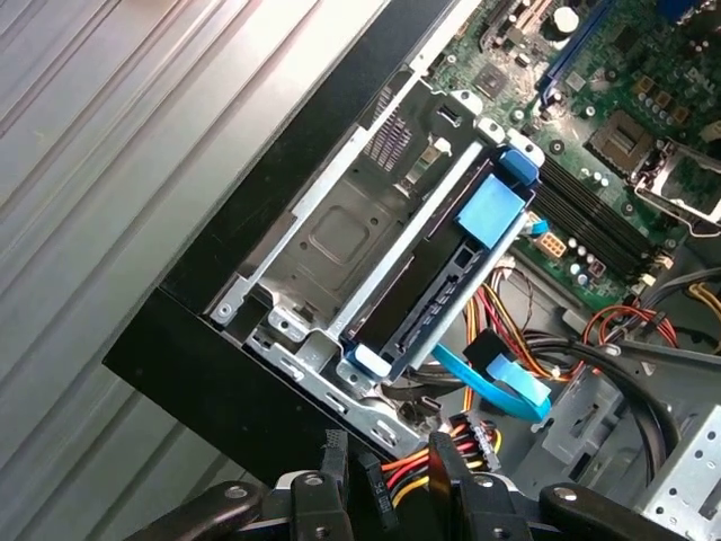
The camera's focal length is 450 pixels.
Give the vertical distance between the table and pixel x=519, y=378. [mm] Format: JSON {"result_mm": 187}
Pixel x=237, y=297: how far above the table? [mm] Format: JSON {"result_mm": 167}
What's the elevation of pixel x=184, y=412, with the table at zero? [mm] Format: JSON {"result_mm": 173}
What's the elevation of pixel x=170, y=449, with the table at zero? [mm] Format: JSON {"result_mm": 0}
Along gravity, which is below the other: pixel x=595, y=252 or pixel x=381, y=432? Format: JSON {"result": "pixel x=595, y=252"}
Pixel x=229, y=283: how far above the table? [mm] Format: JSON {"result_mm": 170}
